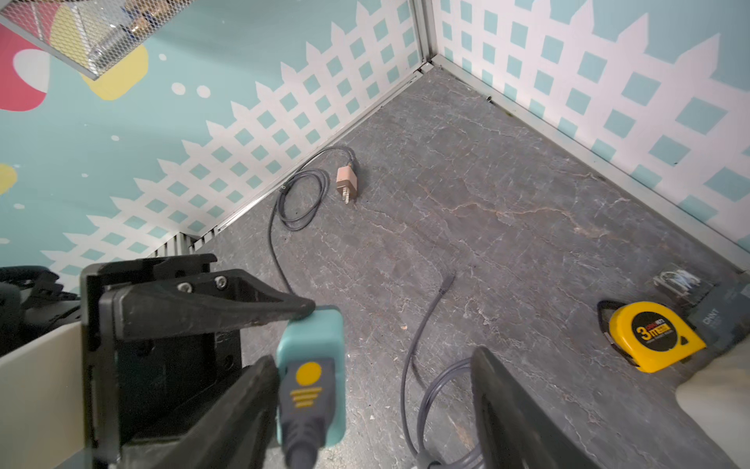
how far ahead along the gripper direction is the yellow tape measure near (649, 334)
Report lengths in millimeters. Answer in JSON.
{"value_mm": 128}
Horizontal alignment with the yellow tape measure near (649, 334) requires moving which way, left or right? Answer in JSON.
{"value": "right"}
